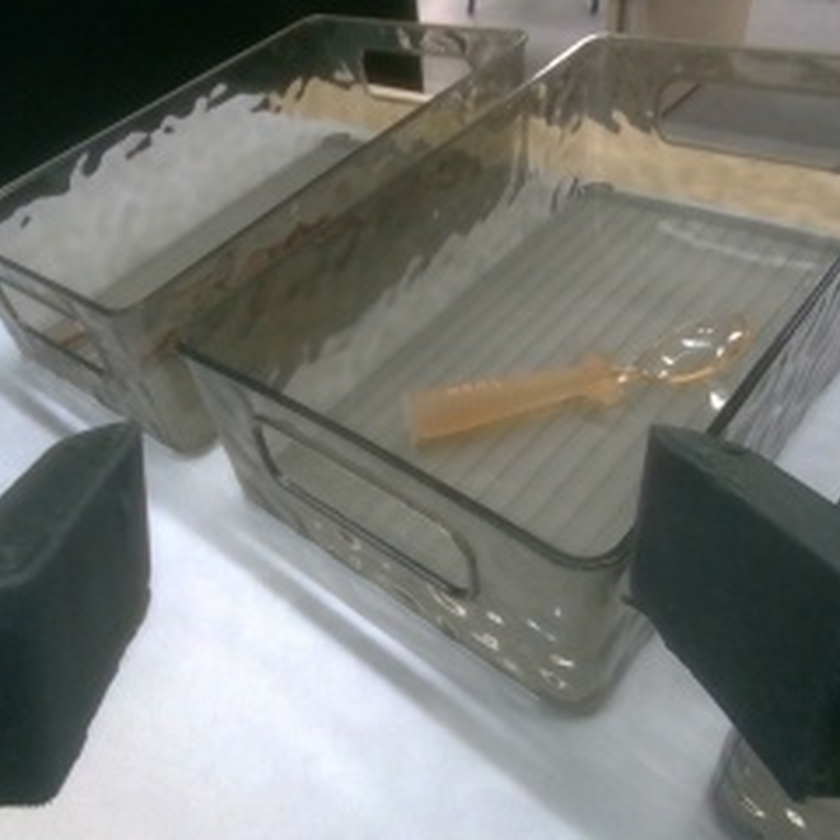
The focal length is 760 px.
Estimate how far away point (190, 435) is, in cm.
31.0
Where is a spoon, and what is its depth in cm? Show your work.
Position in the image: (449, 411)
Edge pixels: (412, 424), (751, 338)
Span in the image = sqrt((751 - 412)^2 + (424 - 338)^2) = 350 px
Actual span: about 14.0 cm
Depth = focal length * actual span / span in the image = 760 * 14.0 / 350 = 30.4 cm
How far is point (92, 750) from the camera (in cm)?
23.3
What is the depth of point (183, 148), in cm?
43.1
